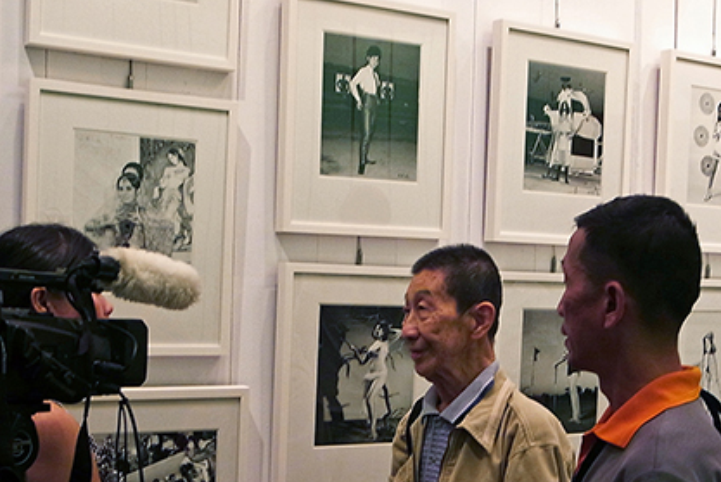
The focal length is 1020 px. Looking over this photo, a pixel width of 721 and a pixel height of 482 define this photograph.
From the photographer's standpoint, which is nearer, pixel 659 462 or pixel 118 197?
pixel 659 462

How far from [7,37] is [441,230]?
131 centimetres

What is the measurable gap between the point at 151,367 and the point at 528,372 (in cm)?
125

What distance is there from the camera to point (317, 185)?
297 centimetres

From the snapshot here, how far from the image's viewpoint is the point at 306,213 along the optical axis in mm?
2953

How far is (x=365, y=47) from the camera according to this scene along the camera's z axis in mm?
3033

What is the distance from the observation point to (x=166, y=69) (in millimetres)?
2801

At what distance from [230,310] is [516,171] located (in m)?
1.05

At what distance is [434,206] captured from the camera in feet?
10.2

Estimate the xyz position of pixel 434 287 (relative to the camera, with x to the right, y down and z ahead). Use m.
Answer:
(0.19, 0.12, 2.55)

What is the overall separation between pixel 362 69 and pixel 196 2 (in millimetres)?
520

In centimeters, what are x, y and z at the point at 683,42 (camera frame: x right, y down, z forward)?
(118, -73, 370)

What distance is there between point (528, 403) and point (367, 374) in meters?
0.73

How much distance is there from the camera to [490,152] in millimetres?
3254

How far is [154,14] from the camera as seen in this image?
9.02 ft

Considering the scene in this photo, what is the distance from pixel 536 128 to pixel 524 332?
2.20ft

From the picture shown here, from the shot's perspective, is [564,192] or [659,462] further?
[564,192]

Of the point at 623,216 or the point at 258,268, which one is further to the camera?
the point at 258,268

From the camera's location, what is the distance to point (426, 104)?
312 centimetres

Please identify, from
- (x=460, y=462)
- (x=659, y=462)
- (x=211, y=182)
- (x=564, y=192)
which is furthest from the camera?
(x=564, y=192)

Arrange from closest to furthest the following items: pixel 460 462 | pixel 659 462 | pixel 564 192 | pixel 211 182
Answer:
pixel 659 462
pixel 460 462
pixel 211 182
pixel 564 192

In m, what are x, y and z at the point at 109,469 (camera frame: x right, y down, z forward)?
(-0.63, 0.57, 2.58)

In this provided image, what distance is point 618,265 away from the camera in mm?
1858
